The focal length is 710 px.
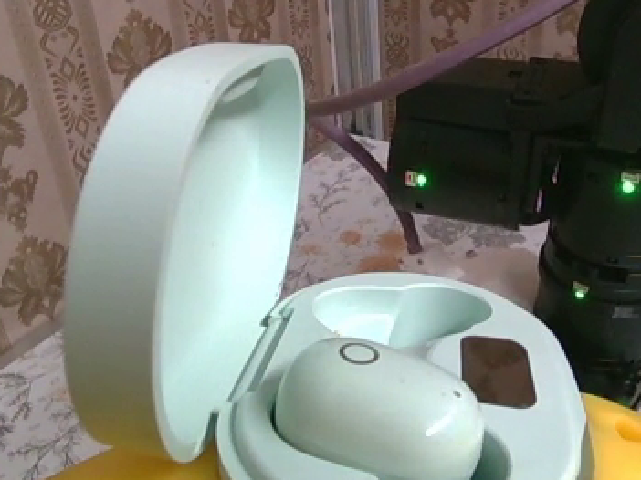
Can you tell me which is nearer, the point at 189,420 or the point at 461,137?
the point at 189,420

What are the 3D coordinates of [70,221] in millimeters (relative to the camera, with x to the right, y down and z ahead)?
(-197, -16, 583)

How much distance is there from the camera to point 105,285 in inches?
2.72

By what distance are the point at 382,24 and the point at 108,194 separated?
770 millimetres

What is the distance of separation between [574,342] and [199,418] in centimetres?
26.6

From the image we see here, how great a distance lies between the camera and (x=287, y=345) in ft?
0.311

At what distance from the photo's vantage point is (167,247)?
0.224 ft

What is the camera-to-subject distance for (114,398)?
71 mm

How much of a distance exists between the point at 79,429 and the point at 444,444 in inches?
17.09

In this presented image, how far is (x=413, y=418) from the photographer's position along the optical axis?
0.073m

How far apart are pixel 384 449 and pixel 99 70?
1.800ft

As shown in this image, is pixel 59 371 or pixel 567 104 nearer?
pixel 567 104

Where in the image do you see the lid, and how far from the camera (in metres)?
(190, 256), 0.096 metres

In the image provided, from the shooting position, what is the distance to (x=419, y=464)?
0.072m

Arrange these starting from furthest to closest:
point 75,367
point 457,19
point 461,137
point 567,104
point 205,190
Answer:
point 457,19, point 461,137, point 567,104, point 205,190, point 75,367

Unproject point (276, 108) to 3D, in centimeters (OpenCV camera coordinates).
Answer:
(-0.6, -2.0, 10.7)

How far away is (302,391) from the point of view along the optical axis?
78 mm

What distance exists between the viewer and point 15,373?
515 mm
